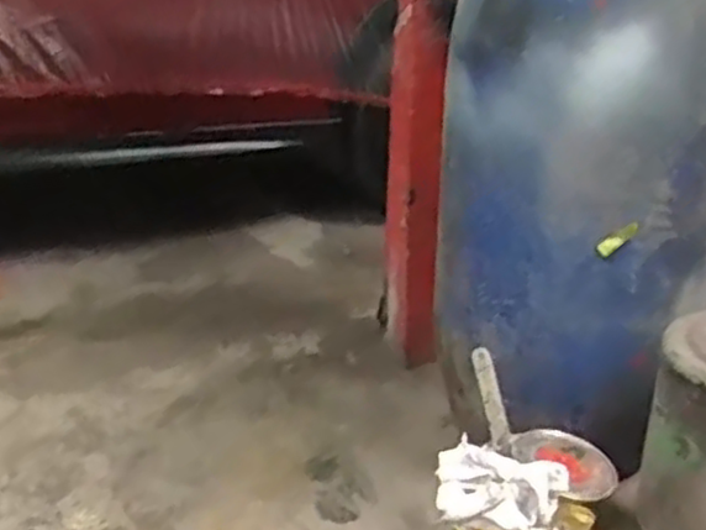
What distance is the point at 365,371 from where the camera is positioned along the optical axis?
213.3 centimetres

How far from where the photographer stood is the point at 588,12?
1.22m

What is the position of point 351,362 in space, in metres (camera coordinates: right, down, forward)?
(-0.004, 0.239, 2.158)

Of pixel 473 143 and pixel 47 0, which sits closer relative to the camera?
pixel 473 143

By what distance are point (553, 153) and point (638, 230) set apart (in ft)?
0.64

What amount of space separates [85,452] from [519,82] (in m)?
1.24

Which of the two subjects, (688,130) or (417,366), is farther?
(417,366)

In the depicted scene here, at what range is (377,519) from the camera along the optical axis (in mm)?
1701

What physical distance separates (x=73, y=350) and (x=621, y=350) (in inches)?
59.83

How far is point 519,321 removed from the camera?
1.57 metres

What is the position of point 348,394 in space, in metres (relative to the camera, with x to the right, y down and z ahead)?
(-0.010, 0.310, 2.098)

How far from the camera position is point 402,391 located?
2.05m

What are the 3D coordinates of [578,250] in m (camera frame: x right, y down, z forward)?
(0.379, -0.025, 1.472)

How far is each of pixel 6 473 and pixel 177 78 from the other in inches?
47.86

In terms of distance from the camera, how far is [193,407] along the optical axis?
2072 millimetres

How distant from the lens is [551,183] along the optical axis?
1414 mm

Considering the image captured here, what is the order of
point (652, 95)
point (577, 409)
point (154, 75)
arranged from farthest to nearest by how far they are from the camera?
point (154, 75) > point (577, 409) > point (652, 95)

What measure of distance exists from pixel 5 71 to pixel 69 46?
0.596 ft

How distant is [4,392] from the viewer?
2.19 metres

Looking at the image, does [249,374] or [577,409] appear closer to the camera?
[577,409]

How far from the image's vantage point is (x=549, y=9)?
4.145 feet

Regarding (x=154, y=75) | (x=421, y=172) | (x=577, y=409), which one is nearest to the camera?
(x=577, y=409)

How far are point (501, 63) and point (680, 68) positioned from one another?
0.850ft
